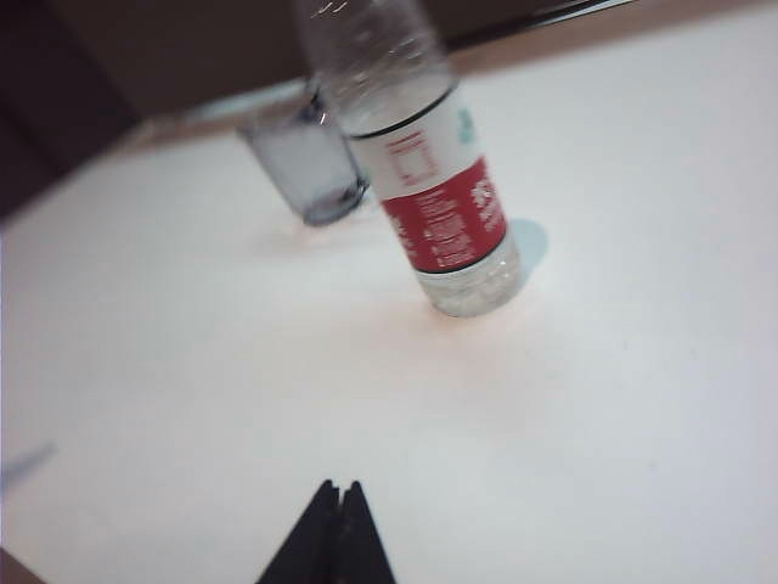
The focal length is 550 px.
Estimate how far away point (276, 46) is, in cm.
84.4
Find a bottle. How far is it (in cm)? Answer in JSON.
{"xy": [438, 194], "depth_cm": 27.1}
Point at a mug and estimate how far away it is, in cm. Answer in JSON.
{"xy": [304, 163], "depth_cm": 46.9}
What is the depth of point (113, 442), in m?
0.402
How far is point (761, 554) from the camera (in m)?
0.185
